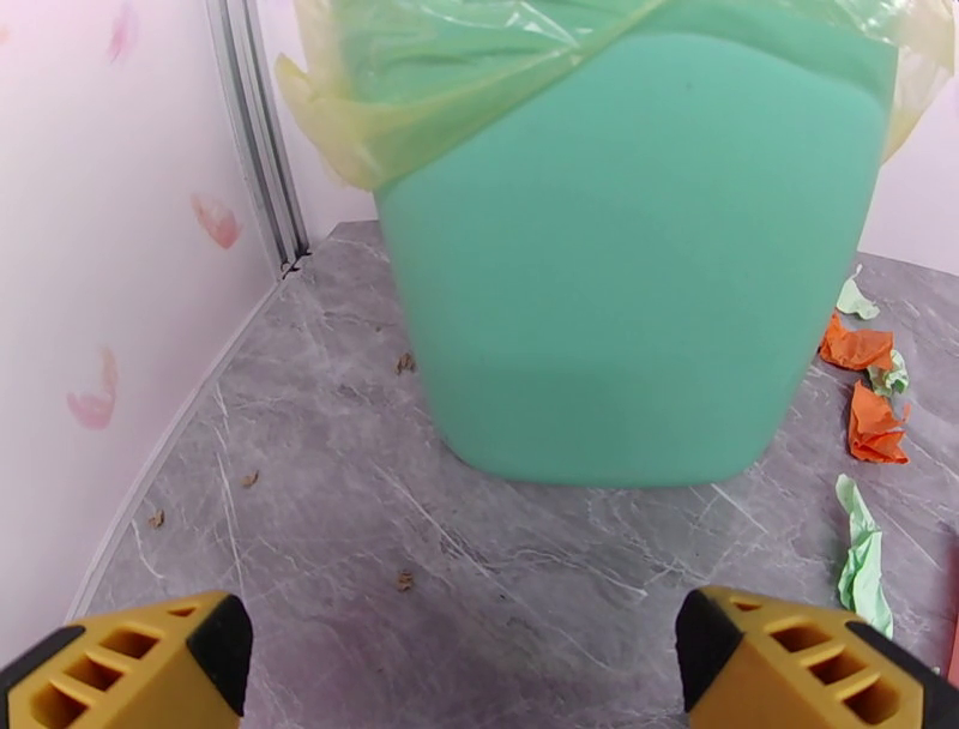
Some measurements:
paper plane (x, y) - not in the image
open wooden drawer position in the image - open wooden drawer not visible
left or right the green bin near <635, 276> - right
